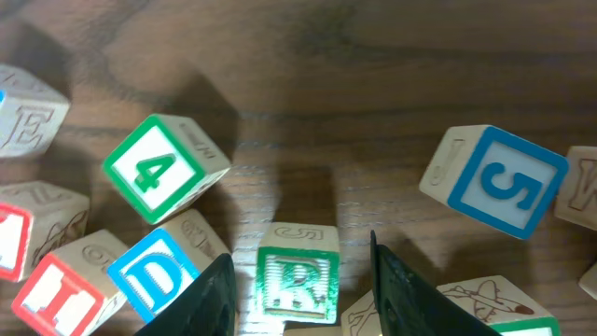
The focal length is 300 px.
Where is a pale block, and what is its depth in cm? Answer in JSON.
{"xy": [34, 106], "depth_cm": 12.5}
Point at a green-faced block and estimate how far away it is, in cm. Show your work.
Location: (297, 281)
Opposite edges: (257, 269), (338, 275)
Size in pixels = sqrt((338 - 257)^2 + (275 - 269)^2) = 81 px
Real size ≈ 2.9 cm
Distance from the camera = focal length * real size / size in pixels = 300 * 2.9 / 81 = 10.7 cm
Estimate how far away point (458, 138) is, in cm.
11.3
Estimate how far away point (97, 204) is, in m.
0.14
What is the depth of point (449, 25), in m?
0.12
